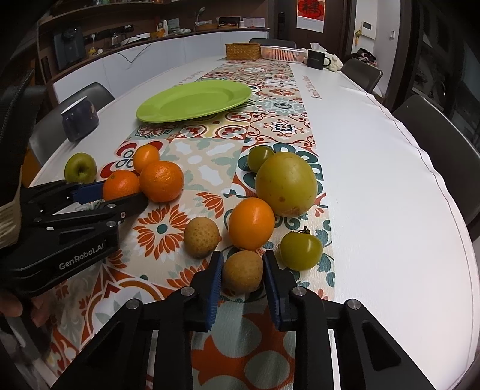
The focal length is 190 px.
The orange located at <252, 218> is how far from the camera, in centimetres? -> 11.9 cm
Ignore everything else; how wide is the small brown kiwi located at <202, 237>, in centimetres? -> 2.5 cm
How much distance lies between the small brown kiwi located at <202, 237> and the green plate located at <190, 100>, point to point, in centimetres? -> 30.8 cm
